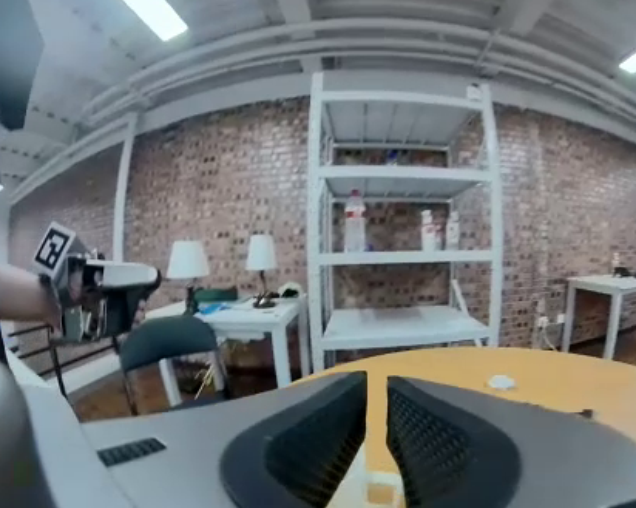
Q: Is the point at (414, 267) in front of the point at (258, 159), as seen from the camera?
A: yes
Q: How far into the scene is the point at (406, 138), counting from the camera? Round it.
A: 5 ft
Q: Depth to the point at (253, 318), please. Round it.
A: 4 ft
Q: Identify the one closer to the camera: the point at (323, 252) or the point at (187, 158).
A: the point at (323, 252)
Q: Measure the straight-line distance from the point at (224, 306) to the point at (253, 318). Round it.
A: 1 ft
